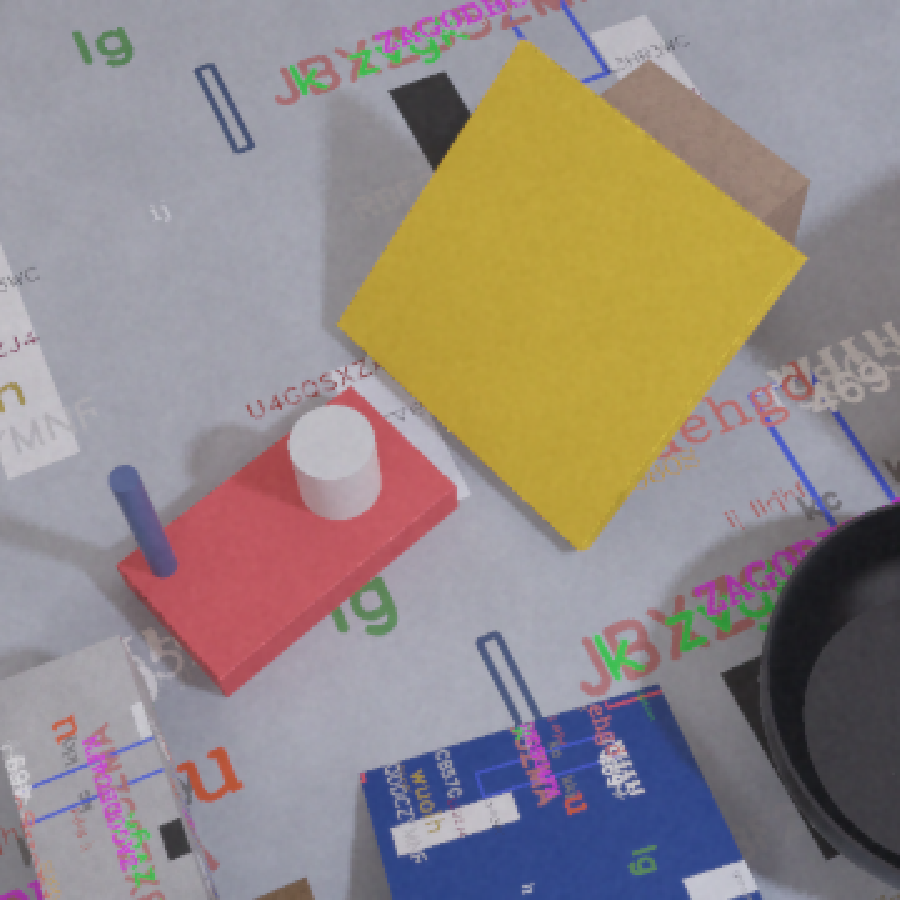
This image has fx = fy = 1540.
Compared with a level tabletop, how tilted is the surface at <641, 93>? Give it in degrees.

0

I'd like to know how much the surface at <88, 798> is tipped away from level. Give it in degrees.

0

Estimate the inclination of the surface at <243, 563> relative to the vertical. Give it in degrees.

90

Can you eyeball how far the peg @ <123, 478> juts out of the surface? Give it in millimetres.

62

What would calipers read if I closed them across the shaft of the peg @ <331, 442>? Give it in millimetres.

28

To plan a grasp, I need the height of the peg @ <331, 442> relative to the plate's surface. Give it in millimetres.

29

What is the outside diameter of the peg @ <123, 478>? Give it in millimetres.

9

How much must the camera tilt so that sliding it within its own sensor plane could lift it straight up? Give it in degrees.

61

